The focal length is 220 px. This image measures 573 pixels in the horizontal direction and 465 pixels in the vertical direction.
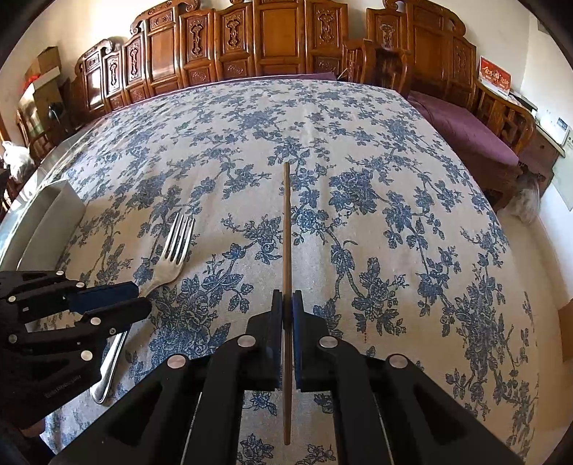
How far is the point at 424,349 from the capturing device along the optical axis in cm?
11.5

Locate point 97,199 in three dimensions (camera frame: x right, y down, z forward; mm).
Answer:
(-267, -51, 231)

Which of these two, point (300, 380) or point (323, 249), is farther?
point (323, 249)

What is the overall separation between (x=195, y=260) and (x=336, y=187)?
5.71 inches

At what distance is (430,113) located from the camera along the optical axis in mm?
586

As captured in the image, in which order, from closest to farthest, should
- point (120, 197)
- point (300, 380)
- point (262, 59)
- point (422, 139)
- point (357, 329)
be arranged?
1. point (300, 380)
2. point (357, 329)
3. point (120, 197)
4. point (422, 139)
5. point (262, 59)

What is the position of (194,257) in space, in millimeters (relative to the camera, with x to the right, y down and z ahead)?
(-73, 19, 168)

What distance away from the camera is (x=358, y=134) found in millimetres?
284

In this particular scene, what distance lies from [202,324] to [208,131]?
11.24 inches

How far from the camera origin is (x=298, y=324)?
0.298ft

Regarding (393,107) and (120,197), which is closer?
(120,197)

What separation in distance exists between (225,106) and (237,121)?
0.096 meters

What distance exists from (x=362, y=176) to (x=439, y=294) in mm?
141

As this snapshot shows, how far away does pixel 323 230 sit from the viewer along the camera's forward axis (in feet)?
0.588

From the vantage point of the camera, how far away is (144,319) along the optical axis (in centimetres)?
13.5

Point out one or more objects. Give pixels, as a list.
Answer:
- chopstick (286, 230)

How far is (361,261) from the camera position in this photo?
0.526ft

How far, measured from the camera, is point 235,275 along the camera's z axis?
158mm
